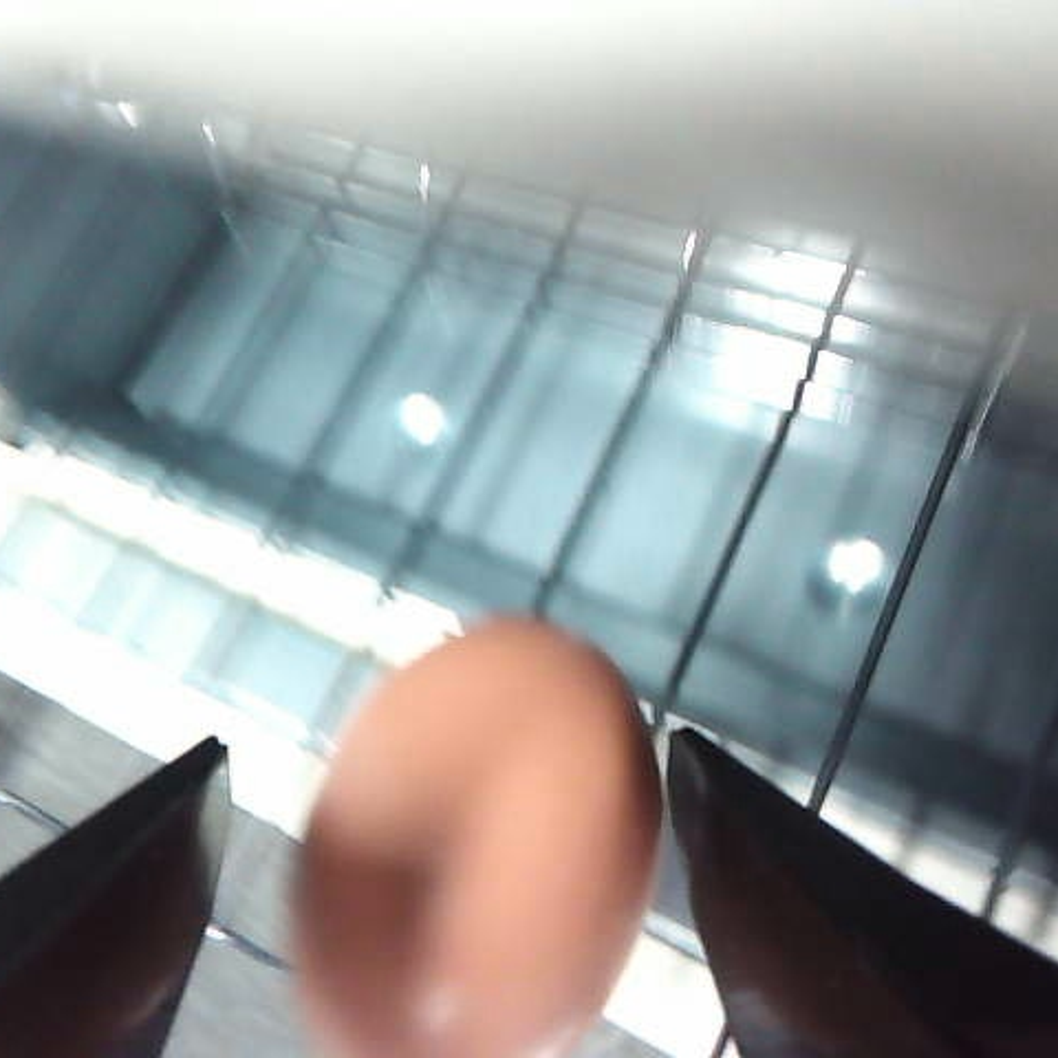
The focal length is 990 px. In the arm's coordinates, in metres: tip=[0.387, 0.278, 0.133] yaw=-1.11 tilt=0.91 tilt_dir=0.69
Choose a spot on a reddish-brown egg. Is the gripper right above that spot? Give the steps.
Reddish-brown egg: at (470, 898)
Spot straight below the gripper: (455, 764)
Error right in the image ~ 0.004 m
Error up in the image ~ -0.017 m
Image right, in the arm's axes = (cos(yaw), sin(yaw)) = (cos(-1.11), sin(-1.11)) = (0.445, -0.896)
Image up, in the arm's axes = (-sin(yaw), cos(yaw)) = (0.896, 0.445)
Move = error right * image right + error up * image up = 0.004 * (0.445, -0.896) + (-0.017) * (0.896, 0.445) = (-0.013, -0.011) m
Goal = tip + move = (0.387, 0.278) + (-0.013, -0.011) = (0.374, 0.267) m
Length of the move = sqrt((-0.013)**2 + (-0.011)**2) = 0.017 m
Lined up (within 0.02 m)? 0.017 < 0.02, so yes
